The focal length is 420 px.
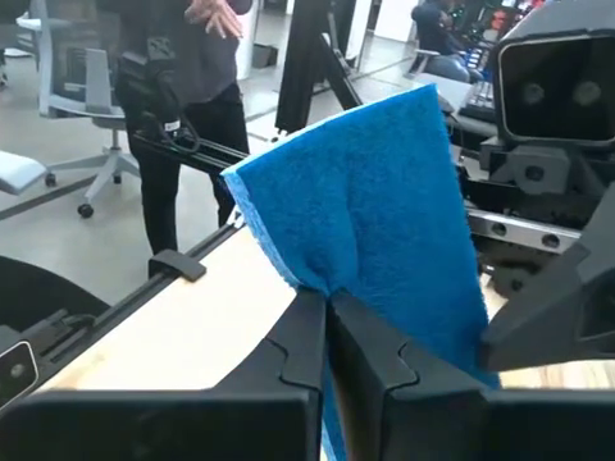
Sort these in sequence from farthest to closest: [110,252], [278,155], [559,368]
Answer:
[110,252]
[559,368]
[278,155]

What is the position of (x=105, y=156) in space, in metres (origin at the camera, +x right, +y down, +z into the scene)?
(-1.065, -0.388, 2.131)

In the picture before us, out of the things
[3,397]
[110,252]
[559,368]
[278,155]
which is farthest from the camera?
[110,252]

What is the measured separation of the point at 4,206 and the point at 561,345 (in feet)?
7.00

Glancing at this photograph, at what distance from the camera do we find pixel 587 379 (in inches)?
16.32

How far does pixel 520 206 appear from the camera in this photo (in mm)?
174

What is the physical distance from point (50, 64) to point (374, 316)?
71.74 inches

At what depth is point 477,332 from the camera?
0.13 meters

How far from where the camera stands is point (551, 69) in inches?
6.44

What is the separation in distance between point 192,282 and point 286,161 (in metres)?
0.38

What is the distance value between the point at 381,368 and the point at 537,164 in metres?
0.14

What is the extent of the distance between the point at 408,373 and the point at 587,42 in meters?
0.15

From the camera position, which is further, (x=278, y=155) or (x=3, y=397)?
(x=3, y=397)

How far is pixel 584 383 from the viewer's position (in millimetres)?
410

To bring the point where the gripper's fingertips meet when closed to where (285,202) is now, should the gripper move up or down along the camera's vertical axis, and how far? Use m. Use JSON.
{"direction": "up", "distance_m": 0.025}

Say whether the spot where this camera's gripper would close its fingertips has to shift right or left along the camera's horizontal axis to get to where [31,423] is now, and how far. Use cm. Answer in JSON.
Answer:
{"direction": "left", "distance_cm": 2.8}

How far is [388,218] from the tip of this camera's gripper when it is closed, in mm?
28

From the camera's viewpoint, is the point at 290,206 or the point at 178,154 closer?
the point at 290,206

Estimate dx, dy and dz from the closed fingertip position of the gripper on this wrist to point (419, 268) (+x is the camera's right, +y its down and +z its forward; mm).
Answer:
(26, -8, 7)

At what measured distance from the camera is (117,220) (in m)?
1.79

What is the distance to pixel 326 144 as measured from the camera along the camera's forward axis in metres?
0.10

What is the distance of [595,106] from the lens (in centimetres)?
15.9

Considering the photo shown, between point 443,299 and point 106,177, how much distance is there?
2.15 metres

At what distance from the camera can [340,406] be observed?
9.0cm

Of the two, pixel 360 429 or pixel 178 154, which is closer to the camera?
pixel 360 429

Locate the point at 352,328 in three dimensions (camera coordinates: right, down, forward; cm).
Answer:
(0.9, 1.9, 8.0)

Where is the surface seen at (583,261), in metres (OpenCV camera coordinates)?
(0.087, 0.010, 0.135)
